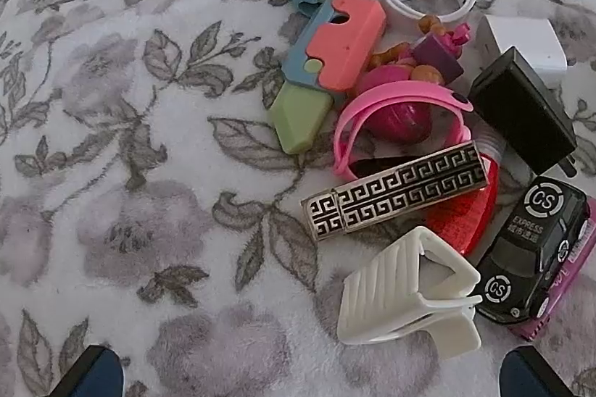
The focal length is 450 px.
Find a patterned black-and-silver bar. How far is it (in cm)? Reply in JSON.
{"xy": [438, 177], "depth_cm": 17.7}
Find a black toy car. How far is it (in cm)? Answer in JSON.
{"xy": [538, 235], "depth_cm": 16.4}
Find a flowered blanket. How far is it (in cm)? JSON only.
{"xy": [55, 164], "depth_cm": 23.9}
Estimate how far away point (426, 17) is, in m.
0.22
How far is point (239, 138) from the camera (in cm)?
23.1
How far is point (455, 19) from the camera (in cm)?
22.8
